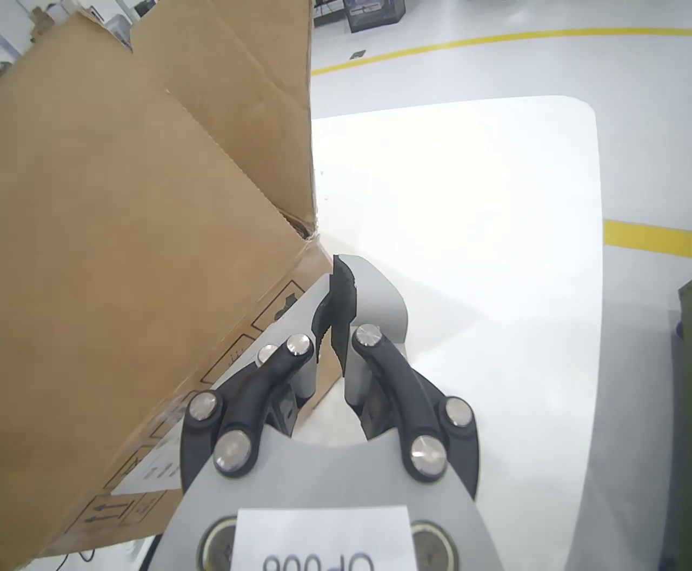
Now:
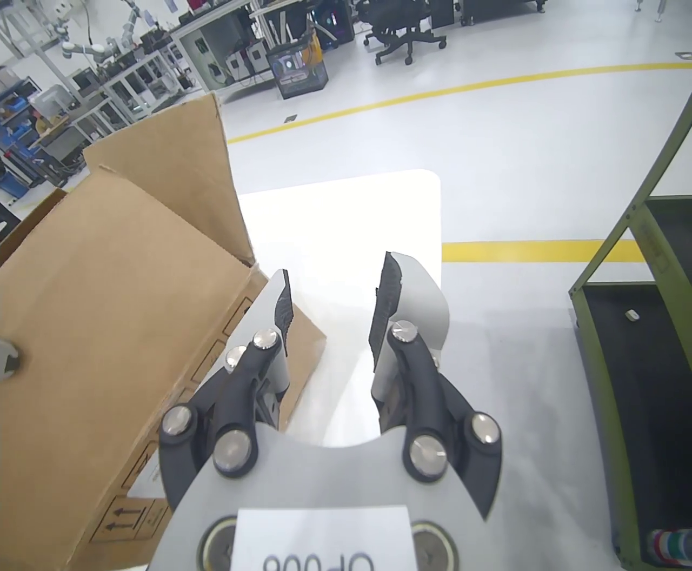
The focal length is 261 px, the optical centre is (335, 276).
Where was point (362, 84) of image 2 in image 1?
[444, 18]
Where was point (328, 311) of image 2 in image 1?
[432, 262]
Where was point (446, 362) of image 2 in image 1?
[511, 346]
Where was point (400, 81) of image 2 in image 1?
[492, 18]
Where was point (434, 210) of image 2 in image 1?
[590, 147]
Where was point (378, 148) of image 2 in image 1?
[458, 93]
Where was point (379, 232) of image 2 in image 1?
[507, 169]
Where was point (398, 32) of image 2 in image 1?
out of view
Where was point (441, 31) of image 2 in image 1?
out of view
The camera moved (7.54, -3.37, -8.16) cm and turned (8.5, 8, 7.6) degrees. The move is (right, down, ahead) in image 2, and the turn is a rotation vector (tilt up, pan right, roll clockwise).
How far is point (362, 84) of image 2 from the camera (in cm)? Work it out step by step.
Match in image 1: (444, 18)
Lens distortion: too large to triangulate
Depth by eye ≈ 226.2 cm
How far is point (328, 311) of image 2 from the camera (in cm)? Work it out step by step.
Match in image 1: (432, 262)
Lens distortion: small
Corrected for the turn = (432, 262) rotated by (-8.5, -8, -7.6) degrees = (392, 291)
Shift in x = 392 - 328 = 64 px
Pixels from centre = 392 - 335 = 57 px
Depth = (focal length × move right - pixels from centre × move ahead) / shift = (261 × 7.54 - 57 × (-8.16)) / 64 = (1967.94 - (-465.12)) / 64 = 2433.06 / 64 = 38.0 cm
